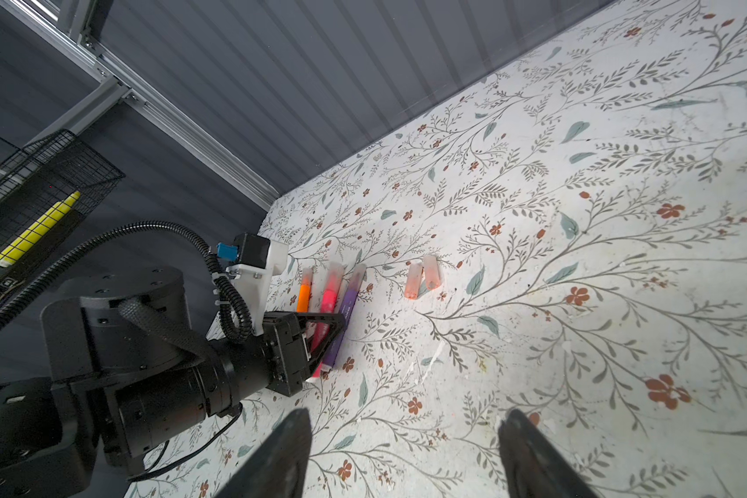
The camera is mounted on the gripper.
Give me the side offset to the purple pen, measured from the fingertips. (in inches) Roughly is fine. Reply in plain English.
About 3in left, I think.
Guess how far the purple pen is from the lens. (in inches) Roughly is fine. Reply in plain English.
About 15in from the camera.
